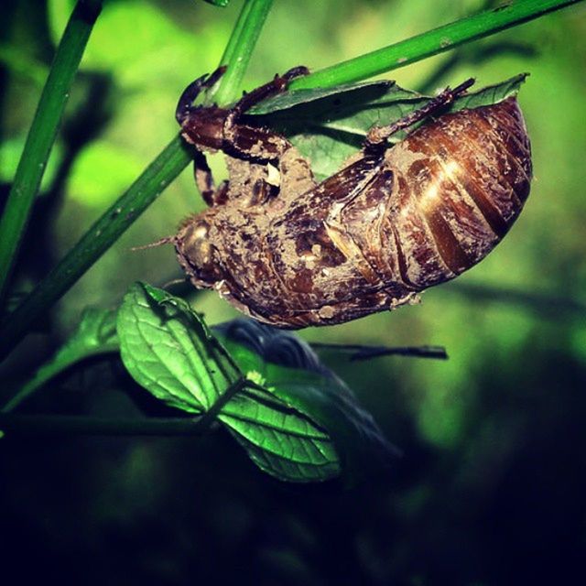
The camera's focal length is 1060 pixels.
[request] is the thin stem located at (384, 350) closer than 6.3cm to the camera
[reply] no
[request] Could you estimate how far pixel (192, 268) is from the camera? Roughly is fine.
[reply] 10cm from the camera.
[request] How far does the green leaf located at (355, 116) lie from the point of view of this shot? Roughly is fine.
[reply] Somewhere near 9cm.
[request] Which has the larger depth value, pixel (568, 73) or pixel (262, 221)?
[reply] Pixel (568, 73) is the more distant one.
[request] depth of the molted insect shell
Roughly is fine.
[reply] Its depth is about 9cm.
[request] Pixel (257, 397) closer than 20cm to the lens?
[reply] yes
